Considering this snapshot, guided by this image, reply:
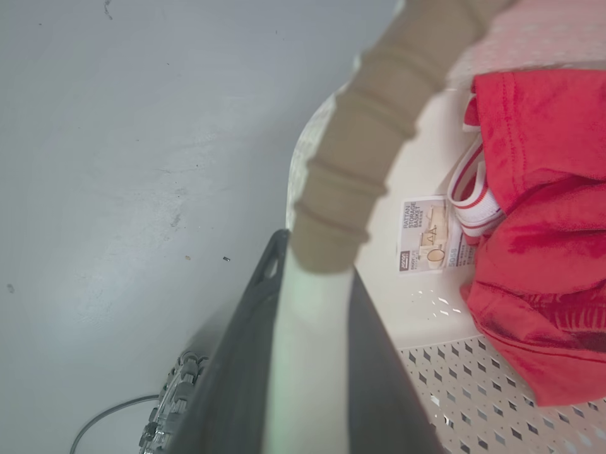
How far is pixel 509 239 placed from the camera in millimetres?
224

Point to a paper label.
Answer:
[427, 234]

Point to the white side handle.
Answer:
(308,353)

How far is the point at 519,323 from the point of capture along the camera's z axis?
9.14 inches

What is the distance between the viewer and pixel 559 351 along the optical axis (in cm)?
21.3

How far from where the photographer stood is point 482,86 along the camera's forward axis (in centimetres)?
19.1
